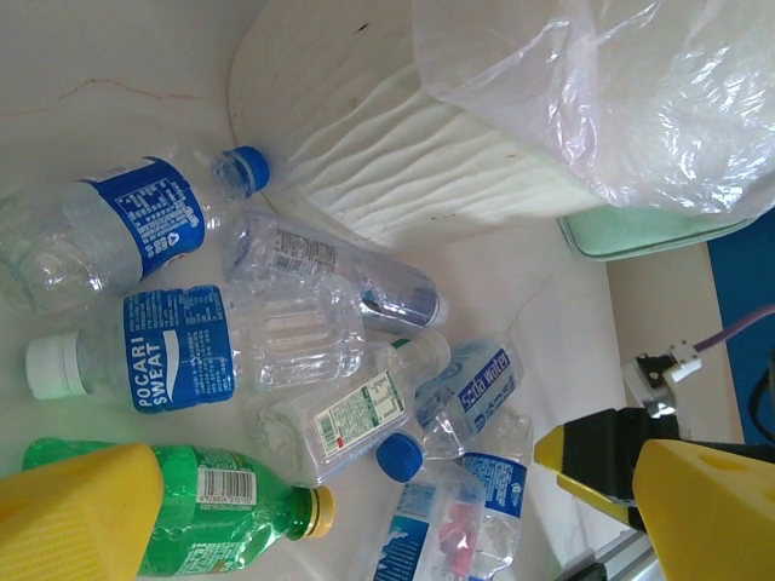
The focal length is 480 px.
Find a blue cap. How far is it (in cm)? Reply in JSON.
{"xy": [400, 454], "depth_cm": 34.2}
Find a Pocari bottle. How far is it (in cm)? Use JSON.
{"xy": [176, 347], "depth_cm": 22.3}
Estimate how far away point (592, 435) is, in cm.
33.2
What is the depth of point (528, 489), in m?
0.500
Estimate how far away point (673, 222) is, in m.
0.564
